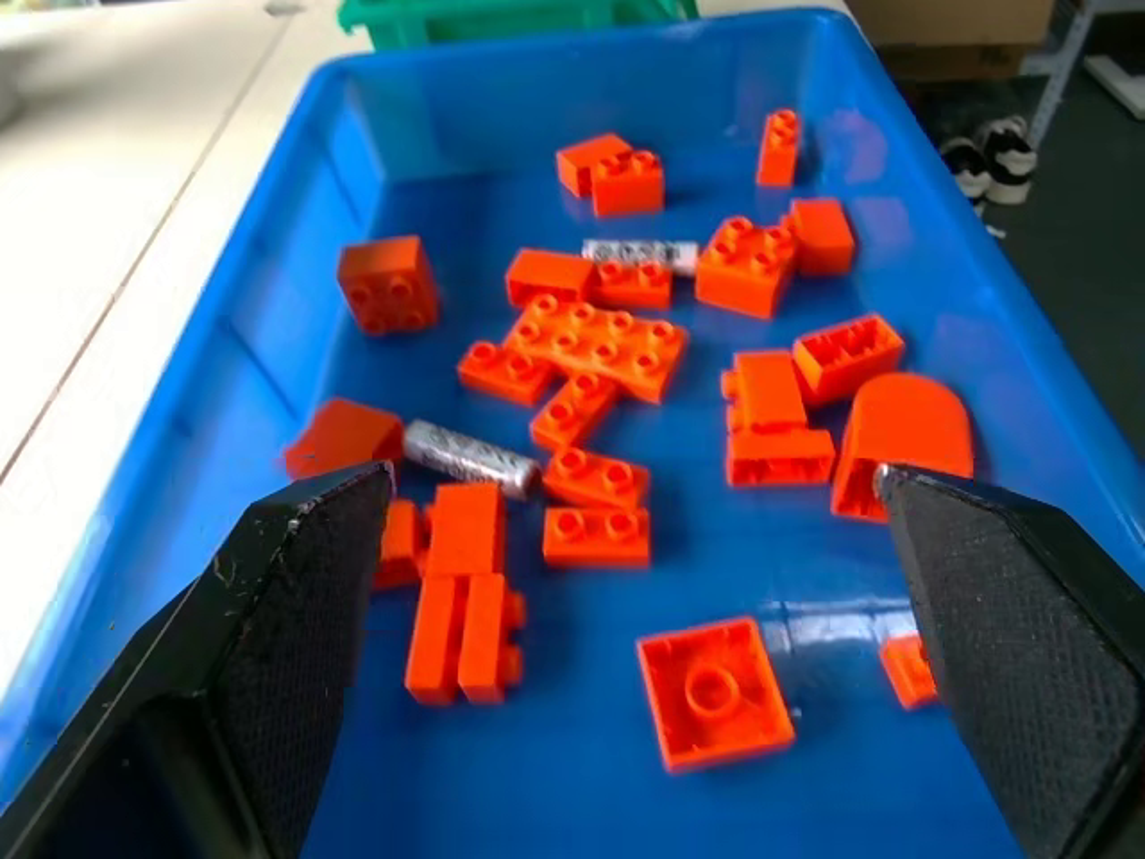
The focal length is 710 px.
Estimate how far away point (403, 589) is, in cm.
20.6
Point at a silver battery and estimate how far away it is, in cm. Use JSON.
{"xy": [471, 460], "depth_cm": 21.7}
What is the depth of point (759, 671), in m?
0.172
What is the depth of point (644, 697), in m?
0.182
